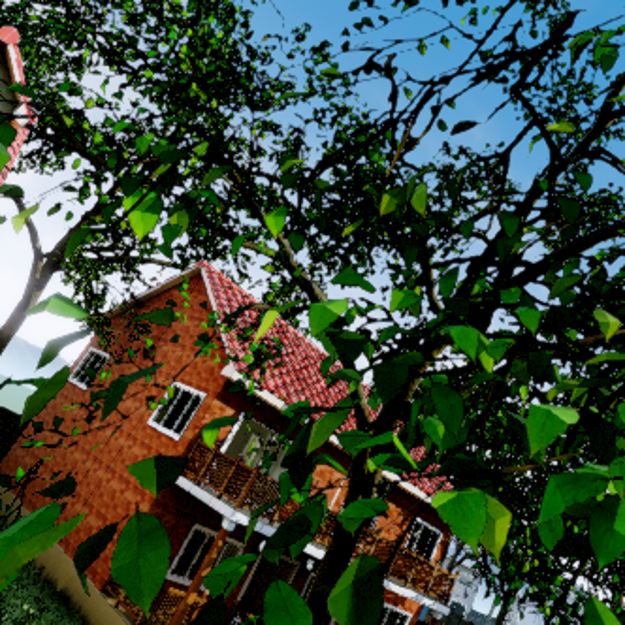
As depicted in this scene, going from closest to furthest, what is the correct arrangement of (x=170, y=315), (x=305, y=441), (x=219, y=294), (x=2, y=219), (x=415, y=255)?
1. (x=305, y=441)
2. (x=170, y=315)
3. (x=2, y=219)
4. (x=415, y=255)
5. (x=219, y=294)

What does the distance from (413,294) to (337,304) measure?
0.21 meters

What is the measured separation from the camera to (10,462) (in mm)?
24474

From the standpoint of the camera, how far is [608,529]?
106cm

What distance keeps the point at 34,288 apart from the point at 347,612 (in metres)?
26.7

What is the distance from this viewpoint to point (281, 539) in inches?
43.4

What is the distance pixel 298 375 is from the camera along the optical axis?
70.3 ft

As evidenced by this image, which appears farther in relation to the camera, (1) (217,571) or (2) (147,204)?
(2) (147,204)

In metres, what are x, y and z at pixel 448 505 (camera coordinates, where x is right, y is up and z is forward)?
(0.21, -0.28, 0.93)

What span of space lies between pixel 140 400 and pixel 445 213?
19.8 metres

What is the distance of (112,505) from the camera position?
1873cm

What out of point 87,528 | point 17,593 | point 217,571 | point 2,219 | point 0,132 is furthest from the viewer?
point 87,528

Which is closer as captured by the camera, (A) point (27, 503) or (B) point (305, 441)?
(B) point (305, 441)

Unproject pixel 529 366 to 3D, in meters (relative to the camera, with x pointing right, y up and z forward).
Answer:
(0.52, -0.12, 1.41)

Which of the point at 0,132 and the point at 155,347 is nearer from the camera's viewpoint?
the point at 0,132

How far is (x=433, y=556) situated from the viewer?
25.2 meters

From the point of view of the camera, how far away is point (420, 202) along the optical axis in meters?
1.44

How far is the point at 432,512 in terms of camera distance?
81.5ft

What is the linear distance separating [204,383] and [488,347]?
18148mm

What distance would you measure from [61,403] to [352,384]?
24.8 meters

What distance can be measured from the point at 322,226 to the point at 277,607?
184 centimetres

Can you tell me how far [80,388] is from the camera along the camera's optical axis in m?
24.2

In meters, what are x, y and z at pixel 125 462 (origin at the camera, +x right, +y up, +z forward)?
(-5.18, -4.10, 19.51)
